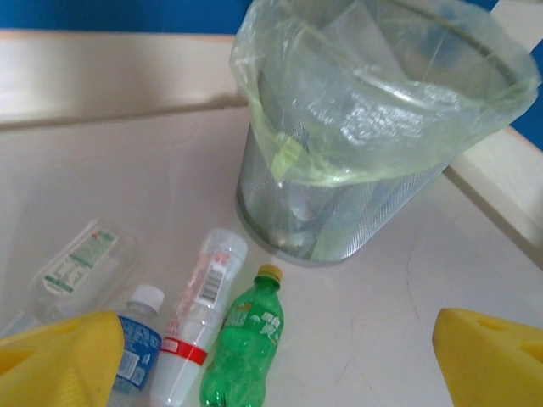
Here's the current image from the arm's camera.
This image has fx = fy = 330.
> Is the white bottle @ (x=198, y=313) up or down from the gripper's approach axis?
down
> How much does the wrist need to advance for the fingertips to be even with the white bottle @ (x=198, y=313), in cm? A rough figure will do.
18 cm
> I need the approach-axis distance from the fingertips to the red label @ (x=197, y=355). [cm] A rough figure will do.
15 cm
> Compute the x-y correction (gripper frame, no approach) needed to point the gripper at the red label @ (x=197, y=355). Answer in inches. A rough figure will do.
3 in to the left, 8 in down
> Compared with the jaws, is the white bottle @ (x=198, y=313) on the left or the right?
left
